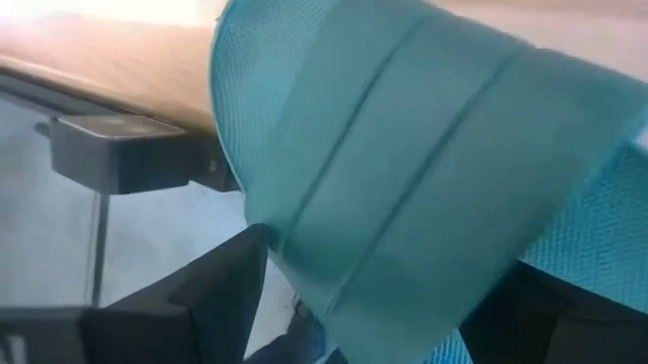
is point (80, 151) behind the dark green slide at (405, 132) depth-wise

Yes.

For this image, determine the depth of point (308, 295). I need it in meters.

Point (308, 295) sits about 0.094 m away.

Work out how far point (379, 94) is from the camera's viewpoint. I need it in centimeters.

Its depth is about 8.0 cm.

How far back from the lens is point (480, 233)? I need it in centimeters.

That's 7.1 cm.

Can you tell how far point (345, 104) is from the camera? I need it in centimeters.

Roughly 8.5 cm from the viewpoint.

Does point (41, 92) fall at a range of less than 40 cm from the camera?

Yes.

